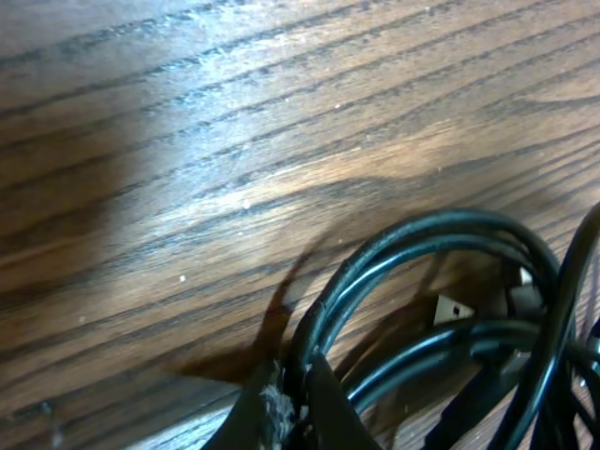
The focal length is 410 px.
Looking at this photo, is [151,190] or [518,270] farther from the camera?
[518,270]

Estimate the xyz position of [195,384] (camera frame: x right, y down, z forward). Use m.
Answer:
(-0.023, 0.035, 0.088)

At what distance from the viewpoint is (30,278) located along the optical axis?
0.221ft

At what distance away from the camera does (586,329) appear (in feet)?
0.577

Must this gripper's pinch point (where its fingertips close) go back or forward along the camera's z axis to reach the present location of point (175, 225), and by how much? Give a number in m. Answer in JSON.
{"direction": "back", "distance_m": 0.018}

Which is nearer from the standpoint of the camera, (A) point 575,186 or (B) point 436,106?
(B) point 436,106

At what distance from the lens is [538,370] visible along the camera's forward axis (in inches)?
3.71

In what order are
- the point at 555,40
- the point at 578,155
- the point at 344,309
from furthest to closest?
the point at 578,155 > the point at 555,40 > the point at 344,309

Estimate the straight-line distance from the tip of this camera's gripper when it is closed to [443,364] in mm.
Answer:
47

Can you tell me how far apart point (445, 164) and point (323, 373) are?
6.4 centimetres

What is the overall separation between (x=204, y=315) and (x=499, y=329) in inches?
3.35

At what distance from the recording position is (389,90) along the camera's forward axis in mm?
94

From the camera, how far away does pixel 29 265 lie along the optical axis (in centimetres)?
6.7

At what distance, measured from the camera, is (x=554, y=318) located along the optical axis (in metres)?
0.100

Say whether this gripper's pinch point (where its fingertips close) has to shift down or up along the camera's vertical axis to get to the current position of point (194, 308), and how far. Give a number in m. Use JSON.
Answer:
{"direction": "up", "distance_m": 0.017}

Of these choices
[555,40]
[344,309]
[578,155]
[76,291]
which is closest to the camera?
[76,291]

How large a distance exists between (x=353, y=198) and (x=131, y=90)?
52mm

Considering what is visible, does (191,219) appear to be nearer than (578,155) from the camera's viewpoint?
Yes

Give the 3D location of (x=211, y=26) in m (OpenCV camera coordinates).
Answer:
(-0.016, -0.035, 0.072)

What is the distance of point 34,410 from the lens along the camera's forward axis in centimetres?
7.3

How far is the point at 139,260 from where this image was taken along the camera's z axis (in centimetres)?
7.5

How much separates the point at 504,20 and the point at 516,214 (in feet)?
0.190

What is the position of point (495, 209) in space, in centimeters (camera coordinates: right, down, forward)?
(6.0, -0.5, 12.4)

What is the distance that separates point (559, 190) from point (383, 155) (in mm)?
81

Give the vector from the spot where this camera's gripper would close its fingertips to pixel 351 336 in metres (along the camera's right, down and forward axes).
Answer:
(0.015, -0.004, 0.012)

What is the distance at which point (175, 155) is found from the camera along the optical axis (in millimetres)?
74
